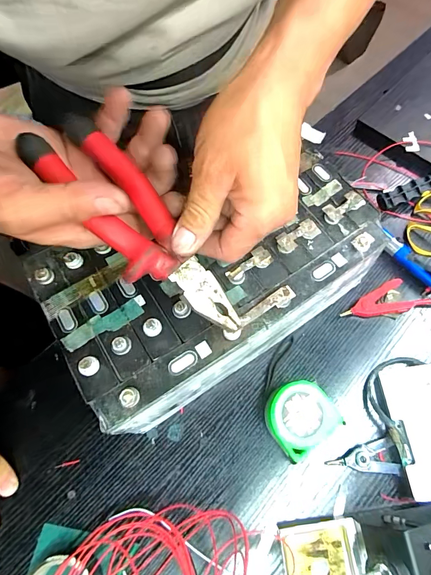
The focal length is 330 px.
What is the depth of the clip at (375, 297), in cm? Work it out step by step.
Edges: (340, 316), (402, 281)
Physical size across the line of sight ≈ 8.5 cm
Size in the image = √((402 - 340)² + (316 - 281)²) = 71 px
Depth = focal length · physical size / size in the image = 330 · 8.5 / 71 = 39.5 cm
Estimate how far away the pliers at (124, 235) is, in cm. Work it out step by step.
Edges: (63, 126), (240, 329)
Physical size across the line of sight ≈ 20.1 cm
Size in the image = √((240 - 63)² + (329 - 126)²) = 269 px
Depth = focal length · physical size / size in the image = 330 · 20.1 / 269 = 24.7 cm
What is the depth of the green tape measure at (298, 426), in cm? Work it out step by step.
Edges: (273, 438), (326, 393)
Physical size across the line of sight ≈ 6.9 cm
Size in the image = √((326 - 273)² + (438 - 393)²) = 70 px
Depth = focal length · physical size / size in the image = 330 · 6.9 / 70 = 32.5 cm
